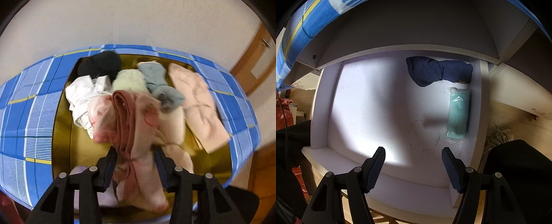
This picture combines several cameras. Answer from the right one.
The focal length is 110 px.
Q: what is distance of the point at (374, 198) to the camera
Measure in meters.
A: 0.14 meters
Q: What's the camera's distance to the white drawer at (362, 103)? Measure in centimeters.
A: 25 centimeters
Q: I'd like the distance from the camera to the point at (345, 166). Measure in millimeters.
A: 215 millimeters
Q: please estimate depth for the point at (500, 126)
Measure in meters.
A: 0.28 meters
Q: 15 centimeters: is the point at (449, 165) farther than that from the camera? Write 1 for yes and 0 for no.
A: 0
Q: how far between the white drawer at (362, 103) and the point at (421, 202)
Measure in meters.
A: 0.26 meters
